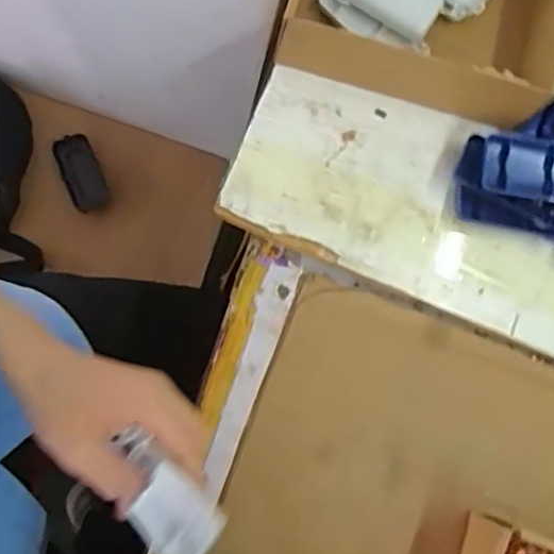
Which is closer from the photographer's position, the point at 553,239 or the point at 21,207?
the point at 553,239

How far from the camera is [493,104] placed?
0.515m

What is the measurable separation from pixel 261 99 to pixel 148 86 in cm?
31.2

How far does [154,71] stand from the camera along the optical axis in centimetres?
74.9

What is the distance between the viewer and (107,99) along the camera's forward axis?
0.850 meters

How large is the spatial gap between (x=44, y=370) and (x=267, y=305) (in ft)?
0.600

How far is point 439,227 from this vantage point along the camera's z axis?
531mm

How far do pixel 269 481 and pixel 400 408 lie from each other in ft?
0.364

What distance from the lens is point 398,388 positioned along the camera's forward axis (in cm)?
51.8

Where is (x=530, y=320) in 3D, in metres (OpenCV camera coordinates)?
(0.192, 0.032, 0.530)

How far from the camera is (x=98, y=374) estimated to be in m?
0.424

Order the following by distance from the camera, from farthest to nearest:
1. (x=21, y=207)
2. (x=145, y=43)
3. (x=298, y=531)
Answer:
1. (x=21, y=207)
2. (x=145, y=43)
3. (x=298, y=531)

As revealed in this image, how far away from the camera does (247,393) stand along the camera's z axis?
50.9cm

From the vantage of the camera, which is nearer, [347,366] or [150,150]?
[347,366]

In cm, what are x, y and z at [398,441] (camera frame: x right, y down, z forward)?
(8.7, 11.9, 50.5)

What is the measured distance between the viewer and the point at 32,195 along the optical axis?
35.26 inches

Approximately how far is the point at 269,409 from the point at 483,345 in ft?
0.576

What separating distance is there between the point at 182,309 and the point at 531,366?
34.5cm

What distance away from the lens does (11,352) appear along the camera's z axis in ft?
1.355

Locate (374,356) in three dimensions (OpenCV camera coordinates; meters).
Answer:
(0.073, 0.060, 0.520)

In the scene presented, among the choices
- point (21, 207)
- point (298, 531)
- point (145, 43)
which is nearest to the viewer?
point (298, 531)

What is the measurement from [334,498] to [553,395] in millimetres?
186

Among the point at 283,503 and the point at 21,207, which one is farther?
the point at 21,207
